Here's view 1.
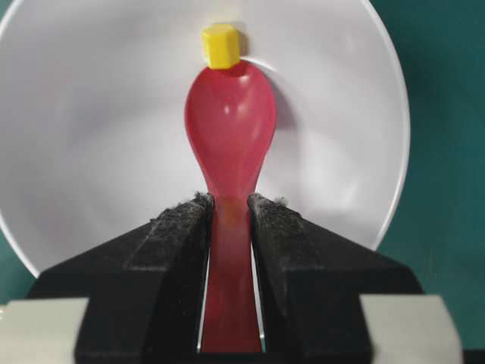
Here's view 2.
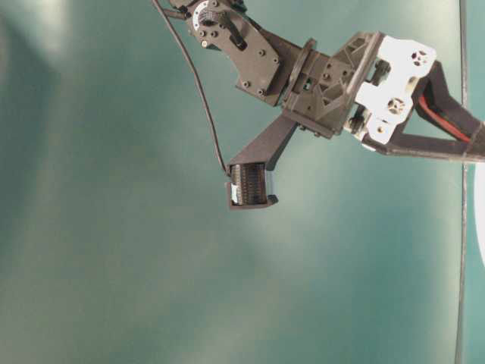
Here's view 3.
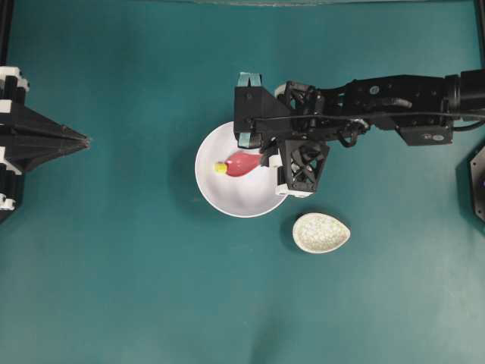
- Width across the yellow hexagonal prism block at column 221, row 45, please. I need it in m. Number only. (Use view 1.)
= 0.016
